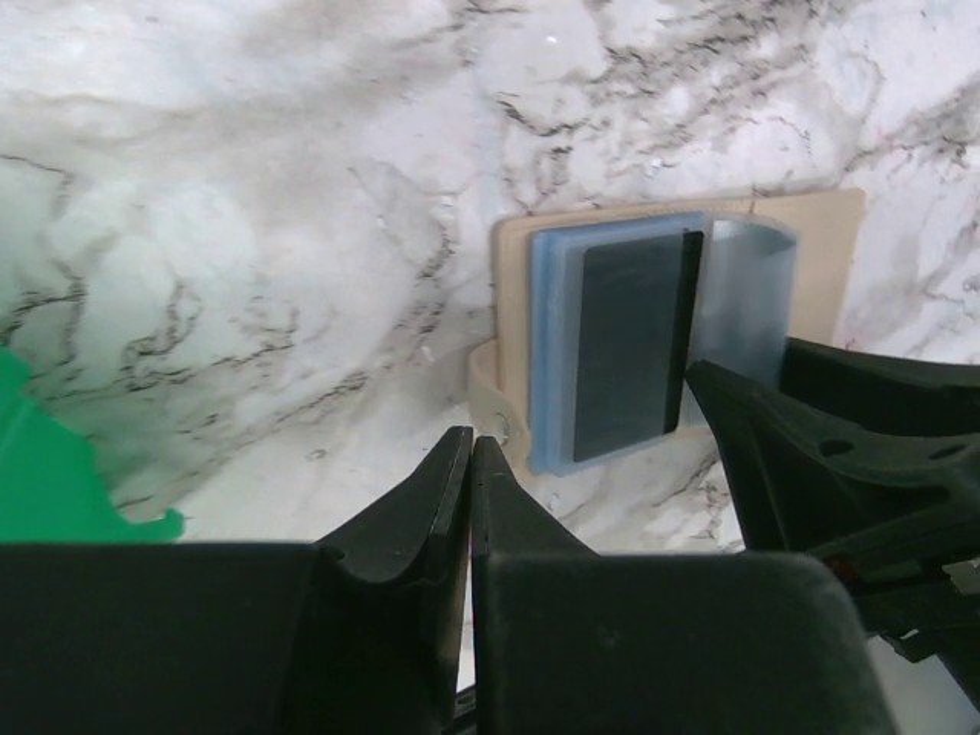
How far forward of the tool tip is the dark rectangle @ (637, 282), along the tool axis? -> I'd say 8.1 centimetres.
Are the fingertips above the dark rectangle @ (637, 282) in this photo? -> No.
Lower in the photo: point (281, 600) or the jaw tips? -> In the photo, point (281, 600) appears lower than the jaw tips.
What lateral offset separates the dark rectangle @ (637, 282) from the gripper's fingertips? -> 5.7 centimetres to the right to line up with the dark rectangle @ (637, 282).
